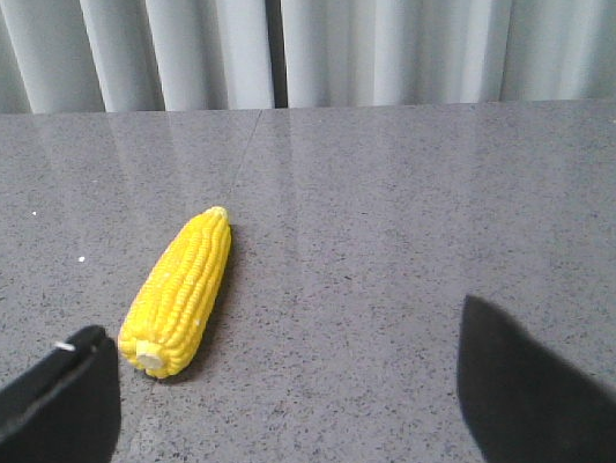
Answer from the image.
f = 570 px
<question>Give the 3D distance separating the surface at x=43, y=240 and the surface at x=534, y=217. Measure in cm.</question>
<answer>The surface at x=534, y=217 lies at a distance from the surface at x=43, y=240 of about 44.2cm.</answer>
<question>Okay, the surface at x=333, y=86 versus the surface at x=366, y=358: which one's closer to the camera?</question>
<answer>When the surface at x=333, y=86 and the surface at x=366, y=358 are compared by distance to the camera, the closer is the surface at x=366, y=358.</answer>
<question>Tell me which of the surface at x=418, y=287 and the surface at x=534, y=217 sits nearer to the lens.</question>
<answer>Between the surface at x=418, y=287 and the surface at x=534, y=217, the lens is nearest to the surface at x=418, y=287.</answer>
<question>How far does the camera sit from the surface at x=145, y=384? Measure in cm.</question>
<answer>The camera's distance to the surface at x=145, y=384 comes out to 37.1cm.</answer>
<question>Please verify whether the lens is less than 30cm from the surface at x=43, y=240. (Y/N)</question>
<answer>N.</answer>
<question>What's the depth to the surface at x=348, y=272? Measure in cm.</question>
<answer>In camera coordinates, the surface at x=348, y=272 has a depth of 45.8cm.</answer>
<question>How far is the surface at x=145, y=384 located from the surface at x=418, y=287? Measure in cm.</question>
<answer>Taking depth into account, the surface at x=145, y=384 and the surface at x=418, y=287 are 21.0cm apart.</answer>
